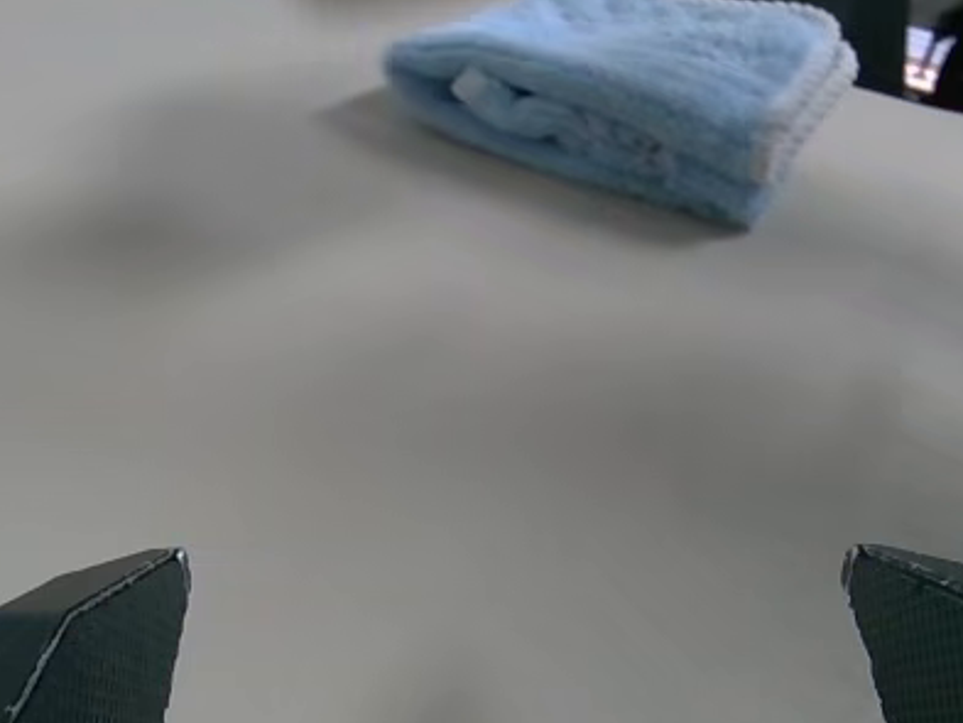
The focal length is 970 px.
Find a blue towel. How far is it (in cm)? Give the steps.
Location: (672, 99)
Edges: (446, 24), (814, 128)
Size in the image = √((814 − 446)² + (128 − 24)²) = 382 px
True size ≈ 14.6 cm
Distance = focal length × true size / size in the image = 970 × 14.6 / 382 = 37.1 cm
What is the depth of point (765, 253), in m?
0.343
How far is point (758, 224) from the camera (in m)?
0.365
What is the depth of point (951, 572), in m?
0.089
